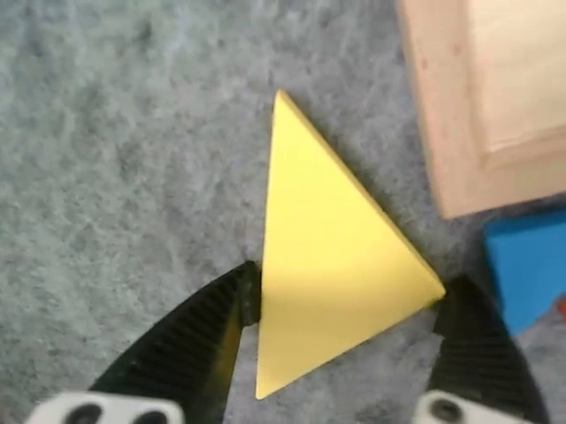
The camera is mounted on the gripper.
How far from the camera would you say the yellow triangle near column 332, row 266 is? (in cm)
Roughly 10.2 cm.
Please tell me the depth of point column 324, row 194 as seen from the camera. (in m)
Somewhere near 0.093 m.
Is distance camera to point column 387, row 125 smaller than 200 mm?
Yes.
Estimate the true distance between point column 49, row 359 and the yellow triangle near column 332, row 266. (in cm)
Around 10.9 cm, point to point.
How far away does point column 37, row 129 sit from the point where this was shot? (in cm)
Approximately 9.7 cm.
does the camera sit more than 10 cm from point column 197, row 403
No.
